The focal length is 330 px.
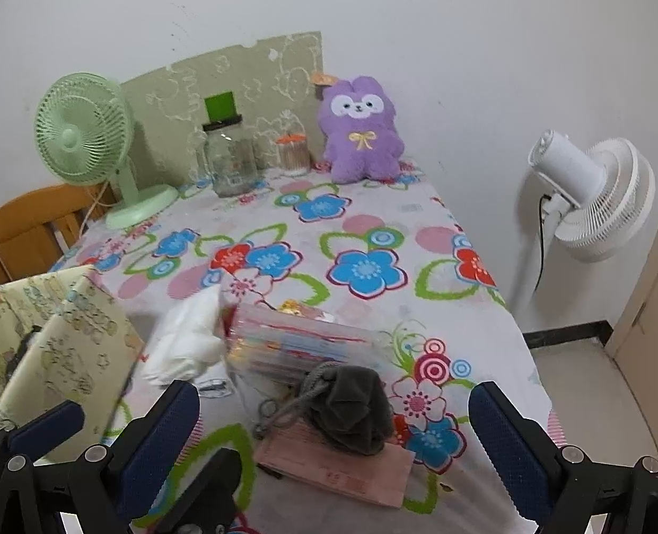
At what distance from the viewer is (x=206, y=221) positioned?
0.488m

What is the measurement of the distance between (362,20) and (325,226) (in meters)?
0.443

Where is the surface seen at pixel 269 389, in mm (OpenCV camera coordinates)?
(-42, 85, 214)

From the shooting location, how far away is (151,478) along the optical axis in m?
0.068

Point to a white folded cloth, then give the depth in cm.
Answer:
(188, 341), 21.7 cm

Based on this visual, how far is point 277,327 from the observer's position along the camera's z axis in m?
0.198

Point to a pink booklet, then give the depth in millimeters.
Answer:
(352, 474), 160 millimeters

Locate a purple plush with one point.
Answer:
[361, 132]

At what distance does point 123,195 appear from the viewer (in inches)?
22.30

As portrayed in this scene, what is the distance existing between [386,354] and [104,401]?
23.1cm

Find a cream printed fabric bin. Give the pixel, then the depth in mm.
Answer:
(54,346), 160 mm

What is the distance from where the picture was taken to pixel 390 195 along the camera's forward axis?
1.585 feet

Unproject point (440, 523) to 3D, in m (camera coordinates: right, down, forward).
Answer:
(0.062, 0.140, 0.131)

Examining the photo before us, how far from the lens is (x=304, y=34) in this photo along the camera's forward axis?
518mm

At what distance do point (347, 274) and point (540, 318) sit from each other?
95.4cm

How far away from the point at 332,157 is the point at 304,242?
8.63 inches

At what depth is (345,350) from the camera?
0.661ft

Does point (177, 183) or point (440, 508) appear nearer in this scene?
point (440, 508)

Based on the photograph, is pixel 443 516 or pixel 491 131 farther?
pixel 491 131

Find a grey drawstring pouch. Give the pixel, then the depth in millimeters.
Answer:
(352, 404), 152 millimeters

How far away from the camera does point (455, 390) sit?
0.204m

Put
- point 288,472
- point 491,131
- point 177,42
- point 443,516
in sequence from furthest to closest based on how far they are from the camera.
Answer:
point 491,131 > point 177,42 > point 288,472 > point 443,516
